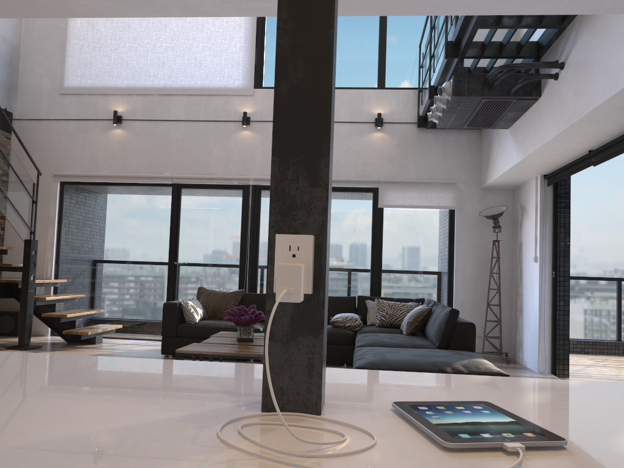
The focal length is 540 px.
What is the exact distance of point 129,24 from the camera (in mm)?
7199

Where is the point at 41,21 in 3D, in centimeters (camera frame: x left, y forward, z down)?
(367, 732, -300)

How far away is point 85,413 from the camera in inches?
33.5

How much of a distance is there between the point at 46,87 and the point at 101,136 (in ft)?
3.41

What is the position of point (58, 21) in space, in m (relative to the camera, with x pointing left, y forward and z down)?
(3.42, 7.30, -2.99)

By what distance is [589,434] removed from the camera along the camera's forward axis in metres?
0.83

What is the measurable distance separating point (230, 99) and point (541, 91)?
13.0ft

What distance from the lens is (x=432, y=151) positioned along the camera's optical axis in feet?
22.2

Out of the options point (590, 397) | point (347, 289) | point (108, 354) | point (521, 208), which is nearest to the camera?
point (590, 397)

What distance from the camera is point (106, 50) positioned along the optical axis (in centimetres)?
720

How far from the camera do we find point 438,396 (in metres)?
1.06

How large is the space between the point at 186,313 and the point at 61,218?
269 cm

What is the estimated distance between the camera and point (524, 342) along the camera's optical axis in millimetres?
5999

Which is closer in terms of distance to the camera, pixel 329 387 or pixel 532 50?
pixel 329 387

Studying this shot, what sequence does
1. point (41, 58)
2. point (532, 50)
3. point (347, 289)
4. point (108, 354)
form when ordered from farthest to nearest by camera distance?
point (41, 58) → point (347, 289) → point (108, 354) → point (532, 50)

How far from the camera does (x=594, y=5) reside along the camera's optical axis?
249 centimetres

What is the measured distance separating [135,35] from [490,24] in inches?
197

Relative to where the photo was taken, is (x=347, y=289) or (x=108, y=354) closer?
(x=108, y=354)

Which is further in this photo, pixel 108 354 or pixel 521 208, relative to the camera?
pixel 521 208

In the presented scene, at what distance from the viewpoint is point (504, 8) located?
2557 mm

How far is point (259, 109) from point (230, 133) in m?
0.49

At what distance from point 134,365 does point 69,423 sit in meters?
0.49

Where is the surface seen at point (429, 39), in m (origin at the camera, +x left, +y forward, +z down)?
(-1.24, 5.69, -2.13)
